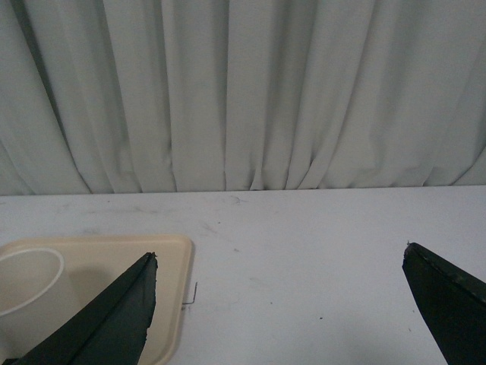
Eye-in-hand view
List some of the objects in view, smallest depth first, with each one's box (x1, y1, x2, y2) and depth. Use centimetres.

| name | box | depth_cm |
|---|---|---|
| beige tray | [0, 235, 192, 365] | 46.0 |
| gray curtain | [0, 0, 486, 195] | 49.6 |

